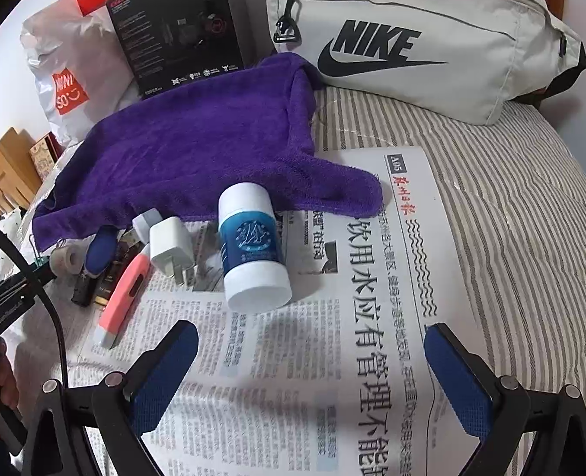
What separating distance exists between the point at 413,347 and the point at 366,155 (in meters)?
0.151

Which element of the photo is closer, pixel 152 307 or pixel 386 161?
pixel 152 307

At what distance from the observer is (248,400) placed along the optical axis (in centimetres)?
11.6

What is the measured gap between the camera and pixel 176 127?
0.956ft

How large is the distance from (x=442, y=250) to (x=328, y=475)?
147 millimetres

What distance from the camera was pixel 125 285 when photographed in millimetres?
164

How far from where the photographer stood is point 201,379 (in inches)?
5.04

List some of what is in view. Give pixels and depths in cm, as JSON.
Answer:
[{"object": "newspaper", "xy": [350, 342], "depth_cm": 13.1}, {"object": "pink knife", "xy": [122, 294], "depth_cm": 16.0}, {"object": "blue-and-white bottle", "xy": [252, 247], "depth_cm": 13.8}, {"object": "white charger plug", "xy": [173, 247], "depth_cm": 15.8}, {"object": "Nike bag", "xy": [415, 35], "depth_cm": 18.4}]

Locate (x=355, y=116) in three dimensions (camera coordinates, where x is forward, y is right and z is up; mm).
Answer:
(250, 63, 127)

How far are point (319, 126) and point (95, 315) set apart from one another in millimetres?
268

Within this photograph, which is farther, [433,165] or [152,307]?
[433,165]

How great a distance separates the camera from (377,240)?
16.3 centimetres

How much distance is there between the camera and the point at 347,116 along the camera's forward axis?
9.91 inches

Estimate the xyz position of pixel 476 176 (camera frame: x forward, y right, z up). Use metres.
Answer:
(0.185, 0.156, 0.055)

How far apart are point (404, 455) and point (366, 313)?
0.274 ft

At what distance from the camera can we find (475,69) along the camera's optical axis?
0.174 m

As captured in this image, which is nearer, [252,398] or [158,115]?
[252,398]

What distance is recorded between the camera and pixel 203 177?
0.560ft
